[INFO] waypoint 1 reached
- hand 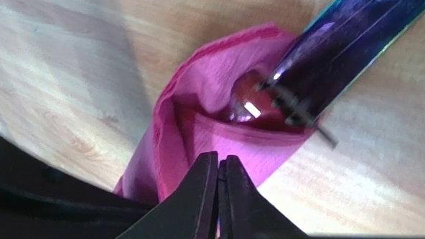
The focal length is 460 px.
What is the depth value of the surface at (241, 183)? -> Relative to the camera, the surface at (241, 183) sits at a depth of 0.115 metres.
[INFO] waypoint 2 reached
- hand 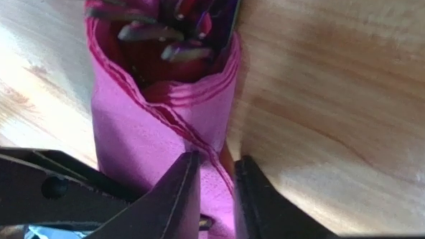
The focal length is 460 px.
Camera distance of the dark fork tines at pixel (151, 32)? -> The z-distance from the camera to the dark fork tines at pixel (151, 32) is 0.107 metres.
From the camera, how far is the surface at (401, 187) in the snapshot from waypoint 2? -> The camera is separated from the surface at (401, 187) in the snapshot from waypoint 2 by 0.111 metres.
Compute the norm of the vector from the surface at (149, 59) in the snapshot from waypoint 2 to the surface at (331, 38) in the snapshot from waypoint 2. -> Straight-line distance, the surface at (149, 59) in the snapshot from waypoint 2 to the surface at (331, 38) in the snapshot from waypoint 2: 0.049 metres.
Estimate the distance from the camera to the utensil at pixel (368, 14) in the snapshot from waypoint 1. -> By my estimate, the utensil at pixel (368, 14) in the snapshot from waypoint 1 is 0.105 metres from the camera.
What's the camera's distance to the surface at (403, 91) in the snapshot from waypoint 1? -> The depth of the surface at (403, 91) in the snapshot from waypoint 1 is 0.116 metres.
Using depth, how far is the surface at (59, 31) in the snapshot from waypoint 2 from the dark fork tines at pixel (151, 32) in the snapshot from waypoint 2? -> A string stretched from the surface at (59, 31) in the snapshot from waypoint 2 to the dark fork tines at pixel (151, 32) in the snapshot from waypoint 2 would measure 0.071 metres.
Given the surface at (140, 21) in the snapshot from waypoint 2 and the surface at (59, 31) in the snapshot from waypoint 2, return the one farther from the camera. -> Measured from the camera, the farther of the surface at (140, 21) in the snapshot from waypoint 2 and the surface at (59, 31) in the snapshot from waypoint 2 is the surface at (59, 31) in the snapshot from waypoint 2.
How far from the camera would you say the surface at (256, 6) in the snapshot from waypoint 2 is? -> Along the camera's viewing axis, the surface at (256, 6) in the snapshot from waypoint 2 is 0.095 metres out.
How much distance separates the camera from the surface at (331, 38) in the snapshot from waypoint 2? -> Along the camera's viewing axis, the surface at (331, 38) in the snapshot from waypoint 2 is 0.088 metres out.
